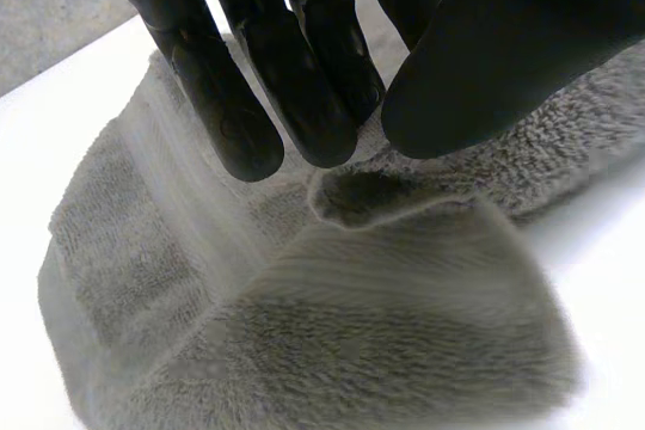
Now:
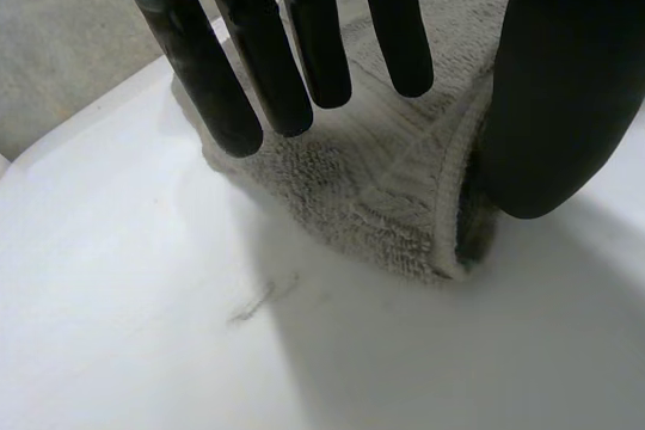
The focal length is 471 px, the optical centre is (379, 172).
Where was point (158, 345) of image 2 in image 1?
out of view
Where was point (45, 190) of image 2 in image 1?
out of view
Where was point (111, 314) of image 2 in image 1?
out of view
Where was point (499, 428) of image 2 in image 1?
out of view
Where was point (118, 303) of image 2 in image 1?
out of view
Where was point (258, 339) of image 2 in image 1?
out of view
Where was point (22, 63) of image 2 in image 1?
out of view
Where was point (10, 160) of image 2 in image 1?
out of view
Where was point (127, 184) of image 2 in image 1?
out of view
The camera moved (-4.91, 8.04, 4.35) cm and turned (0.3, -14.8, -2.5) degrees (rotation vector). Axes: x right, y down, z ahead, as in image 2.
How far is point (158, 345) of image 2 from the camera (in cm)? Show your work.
In image 1: out of view, so can't triangulate
Estimated depth ≈ 15.9 cm
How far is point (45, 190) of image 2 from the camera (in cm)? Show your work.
In image 1: out of view, so can't triangulate
Estimated depth ≈ 37.6 cm
